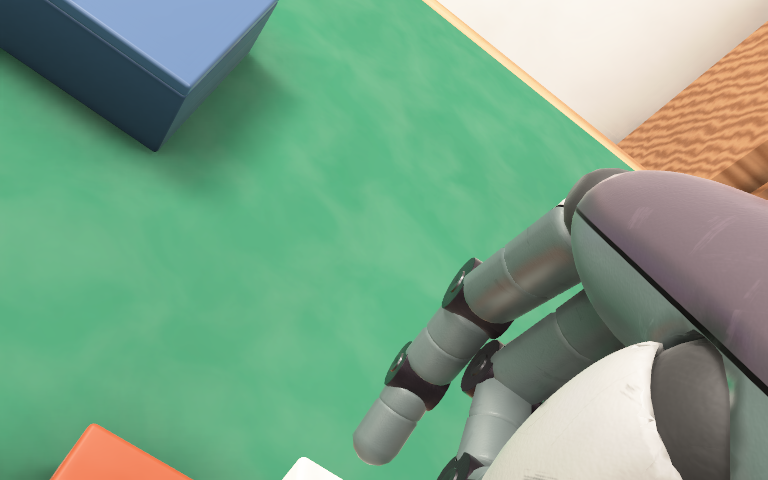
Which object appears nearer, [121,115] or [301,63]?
[121,115]

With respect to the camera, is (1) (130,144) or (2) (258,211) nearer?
(1) (130,144)

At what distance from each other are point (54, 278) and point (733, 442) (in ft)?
0.93

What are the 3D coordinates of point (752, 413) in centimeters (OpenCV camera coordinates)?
(3.7, 1.7, 6.9)

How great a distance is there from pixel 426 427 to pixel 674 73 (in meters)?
1.89

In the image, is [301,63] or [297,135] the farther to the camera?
[301,63]

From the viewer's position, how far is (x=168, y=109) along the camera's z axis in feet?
1.11

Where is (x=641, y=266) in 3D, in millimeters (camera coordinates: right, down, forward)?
(36, 4, 96)

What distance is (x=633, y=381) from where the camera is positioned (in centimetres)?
8.1

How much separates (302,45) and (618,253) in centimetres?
41.5

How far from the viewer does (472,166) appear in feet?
1.70

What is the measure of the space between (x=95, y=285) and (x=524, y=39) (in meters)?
1.90

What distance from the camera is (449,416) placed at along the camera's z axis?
1.224 feet

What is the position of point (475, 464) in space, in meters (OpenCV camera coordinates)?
(0.020, 0.048, 0.150)

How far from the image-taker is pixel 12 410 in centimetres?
25.7

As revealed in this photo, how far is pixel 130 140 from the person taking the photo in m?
0.36

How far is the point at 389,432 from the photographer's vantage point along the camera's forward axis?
0.621 ft

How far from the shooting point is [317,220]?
399 mm

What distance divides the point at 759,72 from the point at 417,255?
1536 mm

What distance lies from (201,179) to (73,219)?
0.239 ft

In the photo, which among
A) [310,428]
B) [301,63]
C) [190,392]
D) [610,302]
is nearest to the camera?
[610,302]

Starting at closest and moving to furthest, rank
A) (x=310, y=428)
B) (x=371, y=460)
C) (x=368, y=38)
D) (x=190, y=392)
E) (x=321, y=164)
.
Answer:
(x=371, y=460) < (x=190, y=392) < (x=310, y=428) < (x=321, y=164) < (x=368, y=38)

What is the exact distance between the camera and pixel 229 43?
35.8 centimetres
